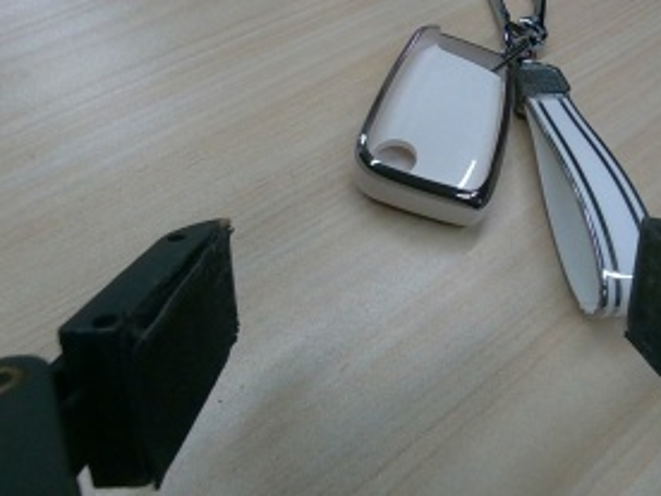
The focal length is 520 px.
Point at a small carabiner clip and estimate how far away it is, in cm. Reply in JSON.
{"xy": [525, 32], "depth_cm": 19.1}
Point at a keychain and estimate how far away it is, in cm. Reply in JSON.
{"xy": [458, 87], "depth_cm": 16.2}
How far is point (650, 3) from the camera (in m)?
0.214
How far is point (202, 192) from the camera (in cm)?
14.9
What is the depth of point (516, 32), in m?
0.191
